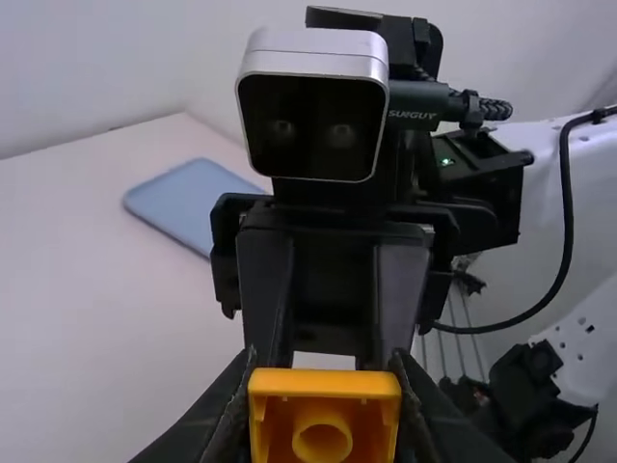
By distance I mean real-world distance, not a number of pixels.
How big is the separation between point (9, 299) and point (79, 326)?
6.7 centimetres

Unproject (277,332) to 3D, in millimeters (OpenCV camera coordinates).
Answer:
(-12, 29, 114)

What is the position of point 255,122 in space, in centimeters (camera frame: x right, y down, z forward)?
(-1.8, -3.3, 10.9)

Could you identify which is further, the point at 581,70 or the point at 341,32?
the point at 581,70

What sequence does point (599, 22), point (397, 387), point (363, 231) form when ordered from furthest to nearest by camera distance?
point (599, 22), point (363, 231), point (397, 387)

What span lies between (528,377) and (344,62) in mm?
404

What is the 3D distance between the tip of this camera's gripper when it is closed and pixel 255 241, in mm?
56

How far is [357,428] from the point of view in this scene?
0.268 ft

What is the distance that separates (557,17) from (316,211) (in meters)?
0.83

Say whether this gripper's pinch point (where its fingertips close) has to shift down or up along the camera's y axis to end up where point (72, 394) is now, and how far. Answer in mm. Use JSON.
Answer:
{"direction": "down", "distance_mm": 104}

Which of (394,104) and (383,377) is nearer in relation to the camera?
(383,377)

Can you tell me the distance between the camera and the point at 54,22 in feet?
1.62

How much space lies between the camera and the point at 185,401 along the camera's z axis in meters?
0.37

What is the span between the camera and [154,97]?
2.632 feet

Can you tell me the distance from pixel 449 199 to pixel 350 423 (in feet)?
0.53

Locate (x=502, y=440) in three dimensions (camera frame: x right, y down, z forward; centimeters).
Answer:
(20.0, 22.1, 40.1)

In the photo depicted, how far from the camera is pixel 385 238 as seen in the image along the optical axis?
0.452ft

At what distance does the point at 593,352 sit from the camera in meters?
0.34

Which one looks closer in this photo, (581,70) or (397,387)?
(397,387)

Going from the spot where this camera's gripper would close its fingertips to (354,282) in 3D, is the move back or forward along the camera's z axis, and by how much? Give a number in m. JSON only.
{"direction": "forward", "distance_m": 0.057}

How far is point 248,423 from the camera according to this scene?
0.08 metres

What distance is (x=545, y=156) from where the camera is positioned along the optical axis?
0.722 feet

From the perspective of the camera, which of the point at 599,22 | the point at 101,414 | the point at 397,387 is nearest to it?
the point at 397,387

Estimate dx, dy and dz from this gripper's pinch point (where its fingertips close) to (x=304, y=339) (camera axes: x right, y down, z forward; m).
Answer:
(-0.006, 0.011, 0.072)

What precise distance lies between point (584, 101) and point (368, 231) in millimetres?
891

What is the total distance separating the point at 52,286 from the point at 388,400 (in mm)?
432

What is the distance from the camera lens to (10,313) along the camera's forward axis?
0.35 metres
